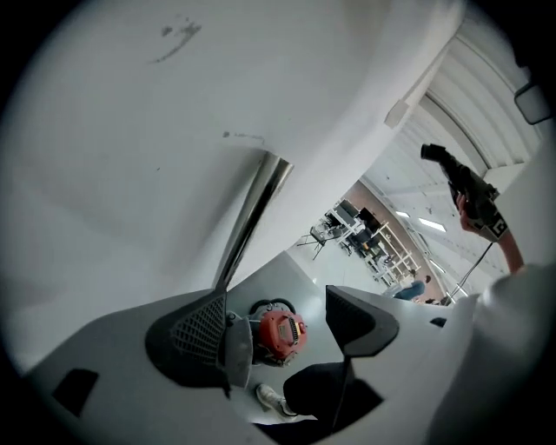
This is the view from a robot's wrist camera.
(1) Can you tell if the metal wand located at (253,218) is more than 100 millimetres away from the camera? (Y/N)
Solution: Y
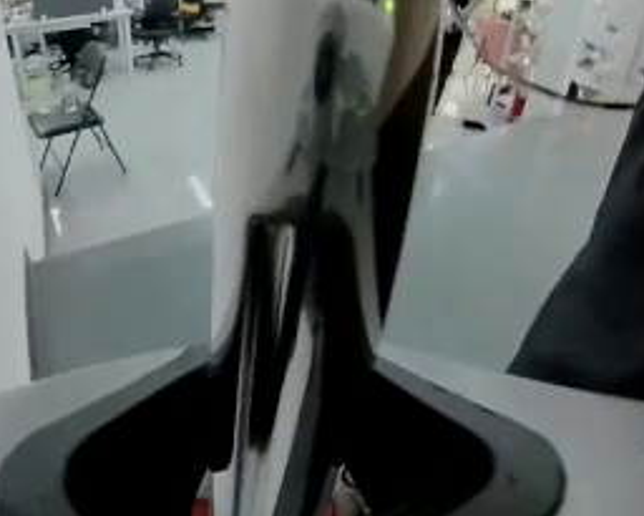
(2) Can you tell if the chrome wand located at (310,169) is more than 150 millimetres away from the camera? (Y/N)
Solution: N
